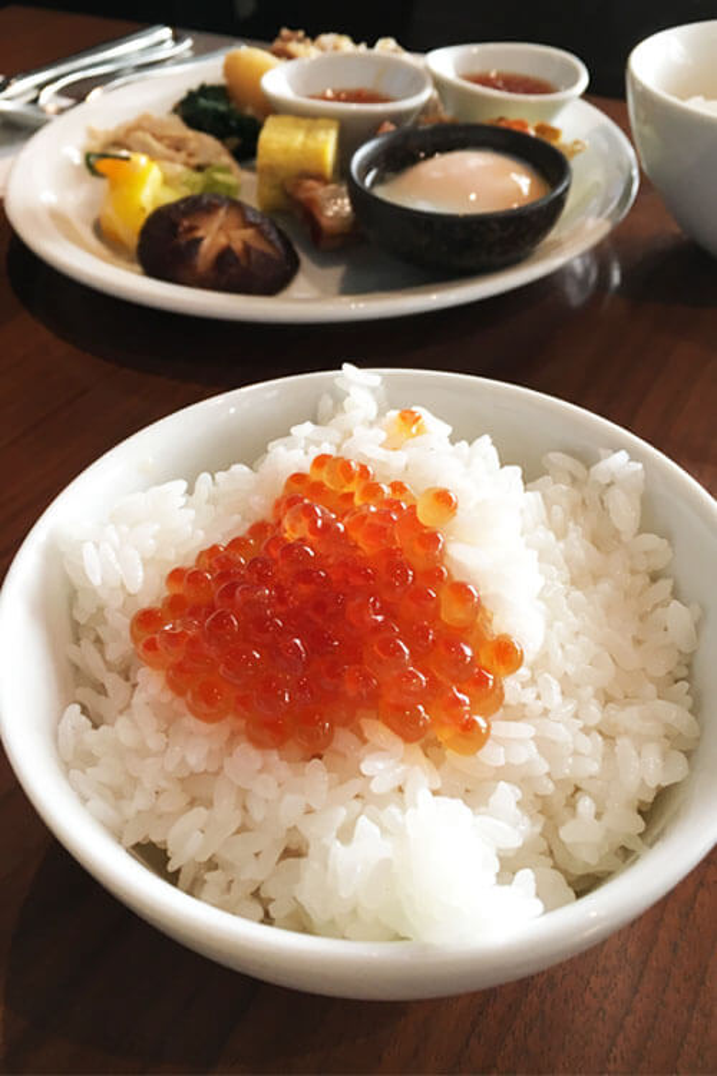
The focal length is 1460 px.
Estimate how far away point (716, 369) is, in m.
0.49
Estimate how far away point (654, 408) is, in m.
0.48
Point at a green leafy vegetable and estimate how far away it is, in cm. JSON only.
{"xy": [220, 119], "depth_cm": 62.4}
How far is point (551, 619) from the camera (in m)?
0.37
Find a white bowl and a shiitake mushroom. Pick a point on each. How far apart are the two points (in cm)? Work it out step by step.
White bowl: at (350, 75), depth ~ 64.2 cm
Shiitake mushroom: at (217, 246), depth ~ 52.1 cm
Difference in the image plane ~ 10.9 cm
Depth difference = 64.2 - 52.1 = 12.1 cm
Distance = sqrt(difference in the image plane**2 + depth difference**2) = sqrt(10.9**2 + 12.1**2) = 16.3 cm
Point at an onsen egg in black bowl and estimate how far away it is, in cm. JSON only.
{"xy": [458, 195], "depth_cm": 54.7}
